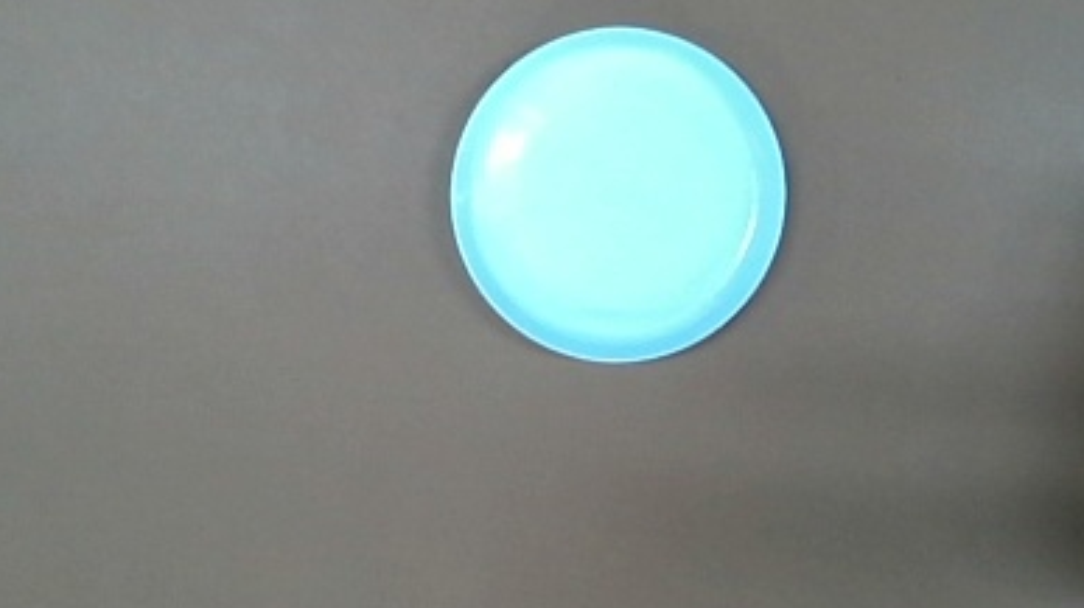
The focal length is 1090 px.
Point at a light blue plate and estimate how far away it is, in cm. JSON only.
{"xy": [620, 169], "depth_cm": 61.4}
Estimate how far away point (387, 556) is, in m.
0.649
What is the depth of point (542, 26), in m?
0.618
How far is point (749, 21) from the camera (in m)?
0.611
